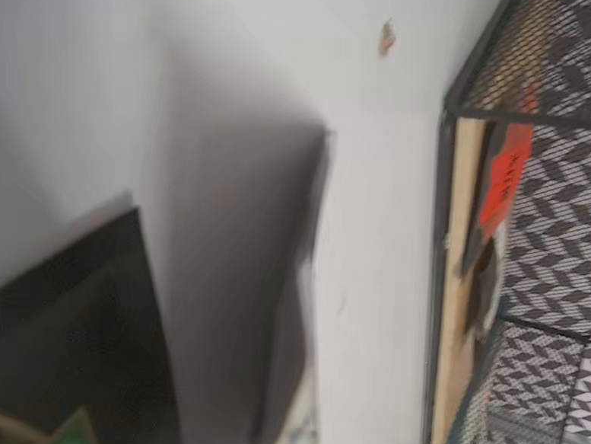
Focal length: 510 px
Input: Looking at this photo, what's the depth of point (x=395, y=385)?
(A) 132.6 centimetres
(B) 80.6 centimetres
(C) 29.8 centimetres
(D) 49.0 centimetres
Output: (C)
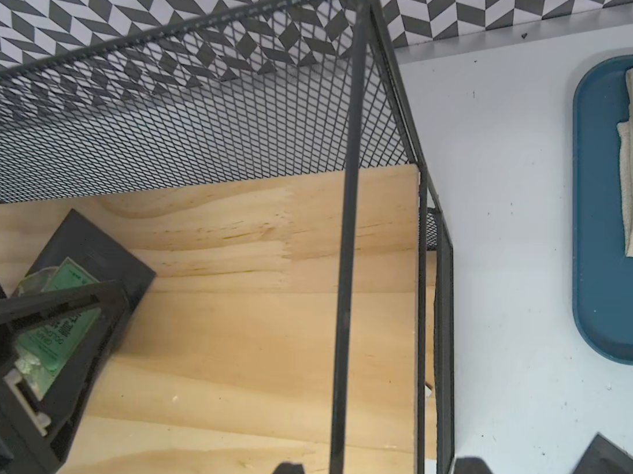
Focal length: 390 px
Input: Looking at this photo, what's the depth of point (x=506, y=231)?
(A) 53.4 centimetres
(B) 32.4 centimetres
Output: (B)
